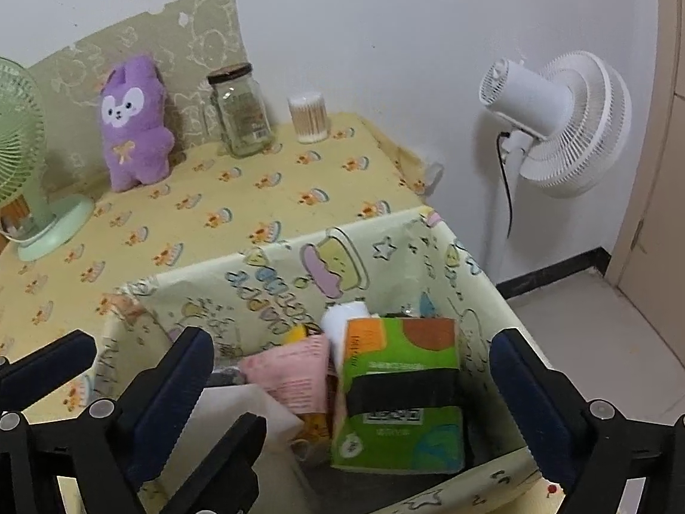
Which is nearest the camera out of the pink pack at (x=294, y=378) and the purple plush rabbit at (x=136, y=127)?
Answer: the pink pack
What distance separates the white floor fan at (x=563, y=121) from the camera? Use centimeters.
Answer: approx. 54.1 cm
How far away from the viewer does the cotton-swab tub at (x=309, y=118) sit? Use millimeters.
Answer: approx. 546 mm
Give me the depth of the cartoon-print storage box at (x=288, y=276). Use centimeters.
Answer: approx. 20.7 cm
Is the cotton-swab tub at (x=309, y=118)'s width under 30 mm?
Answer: no
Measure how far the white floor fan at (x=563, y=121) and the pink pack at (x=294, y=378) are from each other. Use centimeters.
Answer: approx. 60.2 cm
